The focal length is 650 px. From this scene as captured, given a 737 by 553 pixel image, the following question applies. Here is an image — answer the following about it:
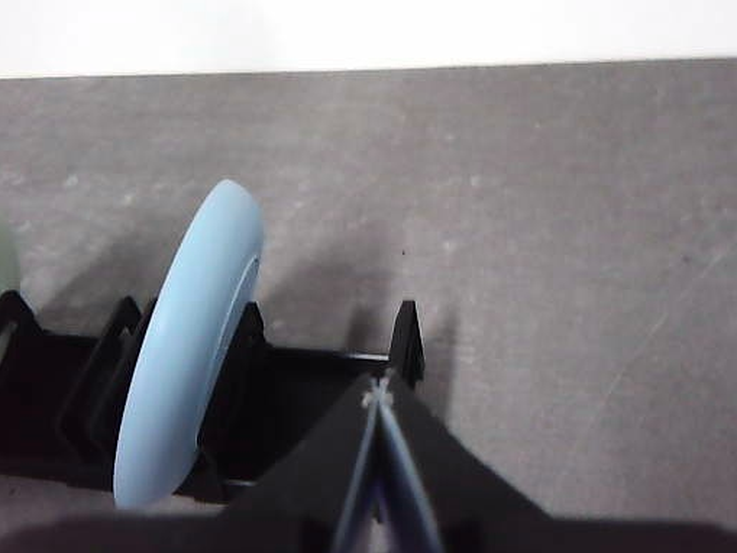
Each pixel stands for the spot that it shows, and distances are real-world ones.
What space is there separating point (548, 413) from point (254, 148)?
407mm

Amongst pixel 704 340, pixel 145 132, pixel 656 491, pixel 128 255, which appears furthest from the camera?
pixel 145 132

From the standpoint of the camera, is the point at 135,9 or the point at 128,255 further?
the point at 135,9

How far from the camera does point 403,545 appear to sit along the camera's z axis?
0.099 m

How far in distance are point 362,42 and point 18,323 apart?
0.461 metres

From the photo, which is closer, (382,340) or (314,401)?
(314,401)

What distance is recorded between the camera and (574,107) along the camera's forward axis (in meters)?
0.651

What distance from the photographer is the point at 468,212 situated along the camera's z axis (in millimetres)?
577

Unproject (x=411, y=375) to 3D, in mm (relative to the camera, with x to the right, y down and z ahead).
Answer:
(30, 69, 453)

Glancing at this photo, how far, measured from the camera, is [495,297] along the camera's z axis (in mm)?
511

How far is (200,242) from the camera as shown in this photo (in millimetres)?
317

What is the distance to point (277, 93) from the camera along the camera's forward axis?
2.431 ft

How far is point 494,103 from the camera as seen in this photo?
0.674m

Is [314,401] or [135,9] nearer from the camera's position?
[314,401]

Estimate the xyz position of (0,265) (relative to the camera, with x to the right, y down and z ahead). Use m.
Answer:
(-0.261, -0.008, 0.471)

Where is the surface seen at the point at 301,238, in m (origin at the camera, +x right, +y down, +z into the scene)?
(-0.060, -0.034, 0.584)

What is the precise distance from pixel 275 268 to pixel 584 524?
1.696ft

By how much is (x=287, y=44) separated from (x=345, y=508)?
0.736 meters

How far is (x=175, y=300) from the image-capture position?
0.302 metres

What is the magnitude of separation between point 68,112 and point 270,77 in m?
0.238

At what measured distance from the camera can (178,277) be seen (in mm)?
305

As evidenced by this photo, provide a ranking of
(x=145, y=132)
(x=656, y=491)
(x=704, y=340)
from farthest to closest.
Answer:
(x=145, y=132)
(x=704, y=340)
(x=656, y=491)

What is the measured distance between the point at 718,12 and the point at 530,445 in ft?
1.644
